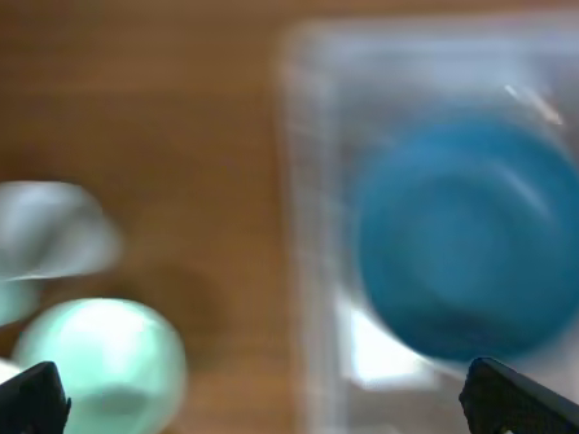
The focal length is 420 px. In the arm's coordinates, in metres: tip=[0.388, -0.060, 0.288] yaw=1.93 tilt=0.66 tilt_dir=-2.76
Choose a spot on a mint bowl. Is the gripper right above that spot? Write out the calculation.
Mint bowl: pixel (100, 369)
Spot straight below the gripper: (274, 336)
Gap right in the picture ≈ -0.158 m
Gap up in the picture ≈ -0.031 m
Picture right, in the arm's axes = (cos(yaw), sin(yaw)) = (cos(1.93), sin(1.93)) = (-0.352, 0.936)
Picture up, in the arm's axes = (-sin(yaw), cos(yaw)) = (-0.936, -0.352)
Move = gap right × picture right + gap up × picture up = -0.158 × (-0.352, 0.936) + (-0.031) × (-0.936, -0.352) = (0.085, -0.137) m
Target = tip + move = (0.388, -0.060) + (0.085, -0.137) = (0.473, -0.197) m
Length of the move = √(0.085² + (-0.137)²) = 0.161 m
Lined up (within 0.02 m)? 0.161 ≥ 0.02, so no
